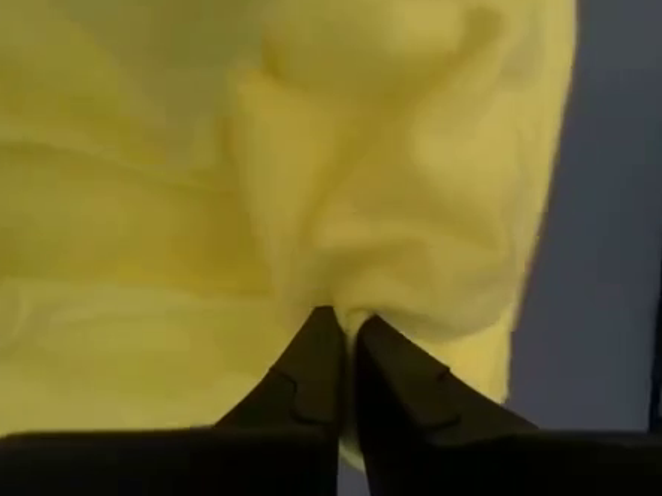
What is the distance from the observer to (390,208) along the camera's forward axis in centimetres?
11.1

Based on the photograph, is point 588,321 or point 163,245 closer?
point 163,245

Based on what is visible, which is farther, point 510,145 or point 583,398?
point 583,398

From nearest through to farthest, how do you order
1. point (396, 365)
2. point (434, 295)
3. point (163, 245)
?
point (396, 365), point (434, 295), point (163, 245)

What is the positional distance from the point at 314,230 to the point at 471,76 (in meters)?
0.05

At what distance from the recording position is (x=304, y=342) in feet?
0.28

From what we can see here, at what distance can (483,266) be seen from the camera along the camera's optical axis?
0.11 m

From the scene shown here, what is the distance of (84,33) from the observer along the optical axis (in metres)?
0.14

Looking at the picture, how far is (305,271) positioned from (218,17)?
0.09 meters

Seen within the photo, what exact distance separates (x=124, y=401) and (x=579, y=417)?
0.26m

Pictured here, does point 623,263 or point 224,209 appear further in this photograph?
point 623,263

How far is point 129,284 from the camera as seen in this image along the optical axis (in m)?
0.14

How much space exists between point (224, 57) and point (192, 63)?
0.01 meters

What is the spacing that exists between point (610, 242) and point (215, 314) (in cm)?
24.9

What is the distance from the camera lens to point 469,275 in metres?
0.11

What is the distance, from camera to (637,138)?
307mm

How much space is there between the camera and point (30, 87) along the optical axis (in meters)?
0.13

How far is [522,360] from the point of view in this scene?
0.840ft

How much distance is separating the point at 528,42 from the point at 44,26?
13.2cm

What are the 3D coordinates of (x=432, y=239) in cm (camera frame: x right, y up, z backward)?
(2.3, 0.2, -11.1)

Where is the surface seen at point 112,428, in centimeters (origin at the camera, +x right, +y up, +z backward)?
(-6.7, -5.5, -14.5)

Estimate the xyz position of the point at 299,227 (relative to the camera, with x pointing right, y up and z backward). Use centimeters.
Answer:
(-0.8, 0.5, -12.2)

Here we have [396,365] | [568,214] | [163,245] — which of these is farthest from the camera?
[568,214]
